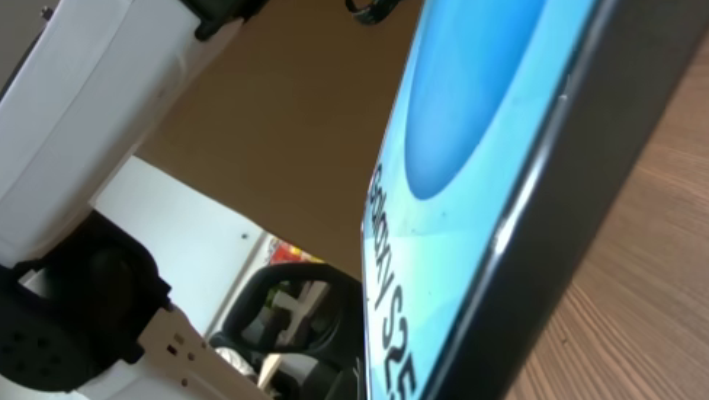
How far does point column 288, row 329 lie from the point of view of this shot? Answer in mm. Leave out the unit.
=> 2136
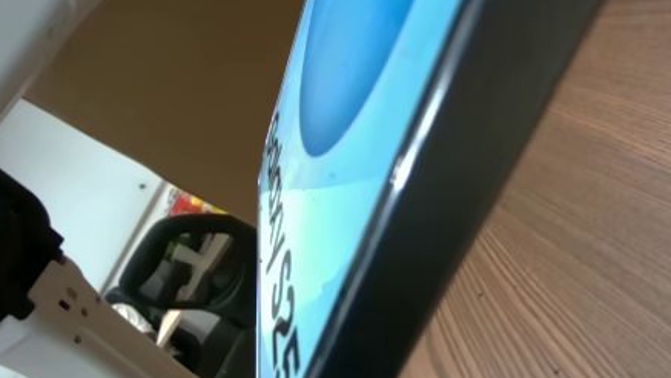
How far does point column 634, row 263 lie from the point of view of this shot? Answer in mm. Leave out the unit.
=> 354
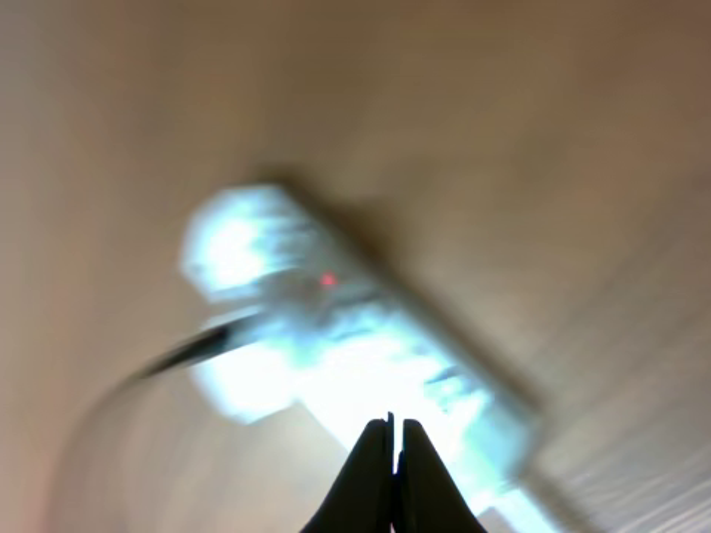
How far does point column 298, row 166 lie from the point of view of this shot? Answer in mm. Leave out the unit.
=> 261
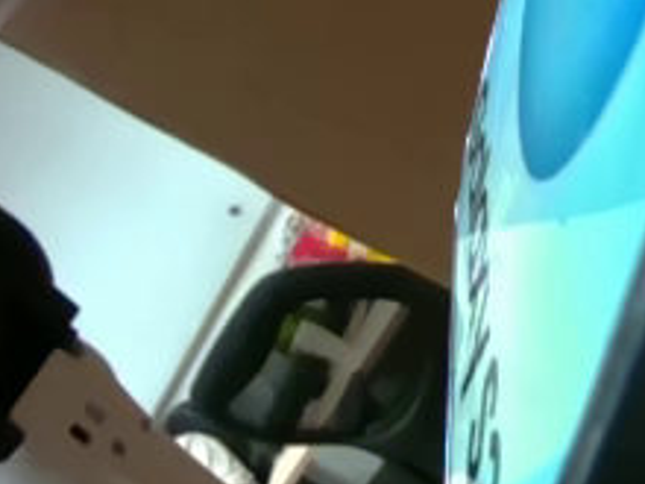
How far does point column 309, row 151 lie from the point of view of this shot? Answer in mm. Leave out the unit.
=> 874
